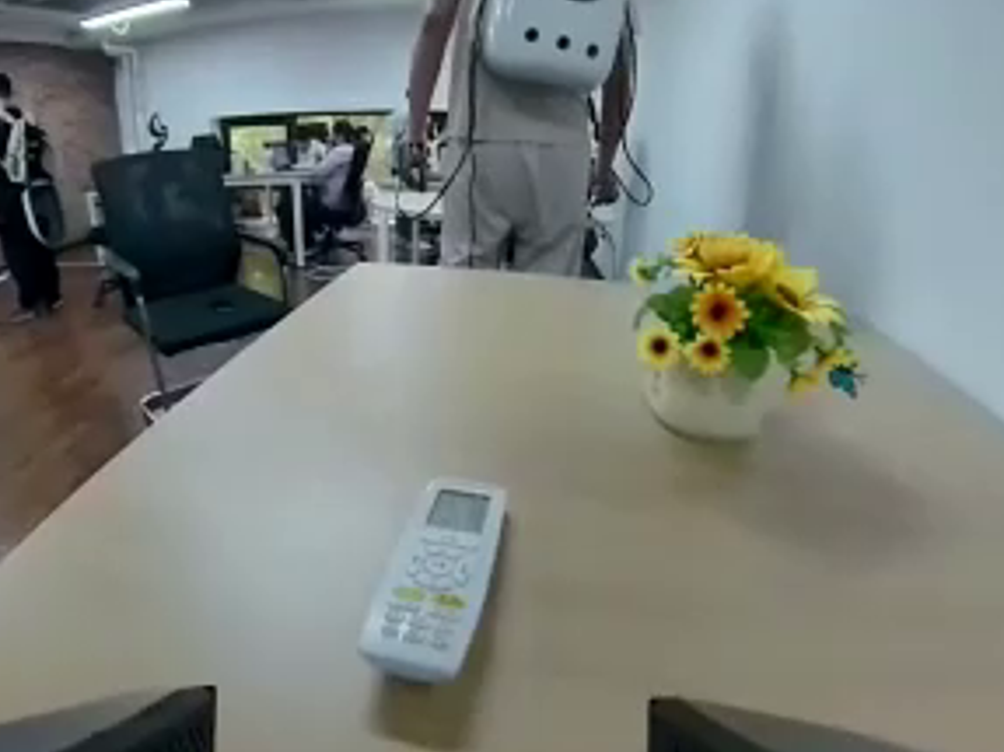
Question: Can I get the width of the white remote control?
Answer: ~5.3 centimeters.

Question: Find the distance between the white remote control and the camera.
Answer: ~25.9 centimeters.

